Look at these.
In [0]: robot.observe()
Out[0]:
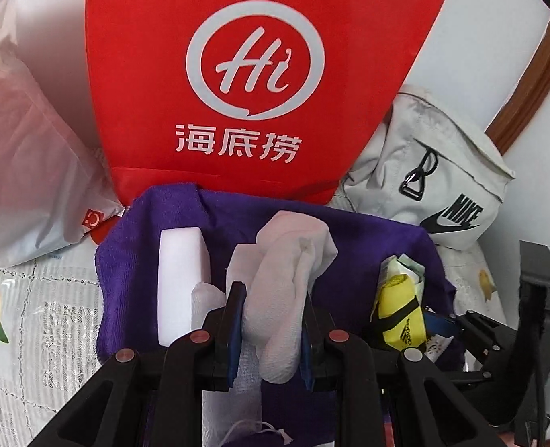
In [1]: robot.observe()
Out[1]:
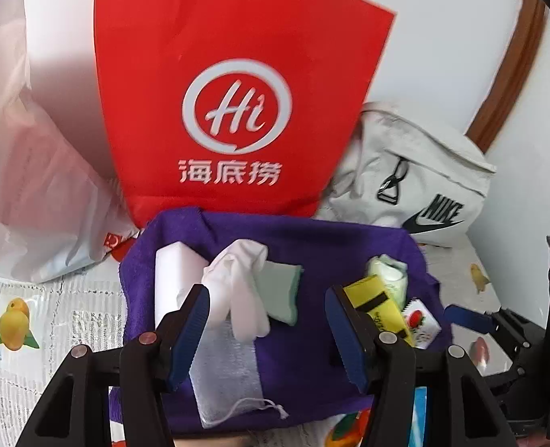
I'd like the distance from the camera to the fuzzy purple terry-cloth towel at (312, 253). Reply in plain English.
The camera is separated from the fuzzy purple terry-cloth towel at (312, 253) by 298 millimeters.

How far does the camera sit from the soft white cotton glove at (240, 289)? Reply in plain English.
In camera coordinates, the soft white cotton glove at (240, 289) has a depth of 178 millimeters.

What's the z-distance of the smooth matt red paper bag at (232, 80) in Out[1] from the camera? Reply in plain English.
Measured from the camera, the smooth matt red paper bag at (232, 80) in Out[1] is 157 millimeters away.

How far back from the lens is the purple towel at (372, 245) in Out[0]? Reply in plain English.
The camera's distance to the purple towel at (372, 245) in Out[0] comes out to 272 millimeters.

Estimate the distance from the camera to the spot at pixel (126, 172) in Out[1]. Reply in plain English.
From where the picture was taken, the spot at pixel (126, 172) in Out[1] is about 203 millimeters away.

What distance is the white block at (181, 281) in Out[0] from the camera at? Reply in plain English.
Relative to the camera, the white block at (181, 281) in Out[0] sits at a depth of 143 millimeters.

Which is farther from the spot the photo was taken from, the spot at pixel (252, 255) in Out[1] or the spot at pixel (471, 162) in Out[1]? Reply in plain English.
Of the spot at pixel (252, 255) in Out[1] and the spot at pixel (471, 162) in Out[1], the more remote from the camera is the spot at pixel (471, 162) in Out[1].

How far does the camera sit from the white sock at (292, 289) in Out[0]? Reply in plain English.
In camera coordinates, the white sock at (292, 289) in Out[0] has a depth of 99 millimeters.

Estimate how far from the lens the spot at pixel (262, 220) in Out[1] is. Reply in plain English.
From the lens, the spot at pixel (262, 220) in Out[1] is about 274 millimeters away.

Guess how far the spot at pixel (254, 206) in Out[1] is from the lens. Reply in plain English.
The photo places the spot at pixel (254, 206) in Out[1] at a depth of 271 millimeters.

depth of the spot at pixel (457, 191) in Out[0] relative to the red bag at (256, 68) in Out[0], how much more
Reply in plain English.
The difference in camera distance, the spot at pixel (457, 191) in Out[0] minus the red bag at (256, 68) in Out[0], is 125 millimeters.

